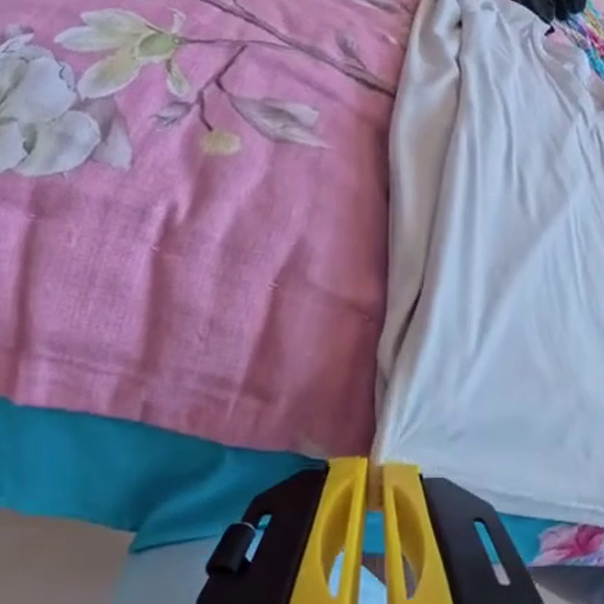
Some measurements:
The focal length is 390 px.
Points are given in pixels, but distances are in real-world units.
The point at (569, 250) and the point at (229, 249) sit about 0.275 m from each other.
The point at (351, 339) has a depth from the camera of 0.187 m.
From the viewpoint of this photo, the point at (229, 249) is 0.179 m away.
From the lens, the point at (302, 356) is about 0.177 m away.
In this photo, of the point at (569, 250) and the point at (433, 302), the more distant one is the point at (569, 250).
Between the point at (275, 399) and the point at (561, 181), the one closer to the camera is the point at (275, 399).
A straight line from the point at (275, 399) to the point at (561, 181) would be 0.335 m long.
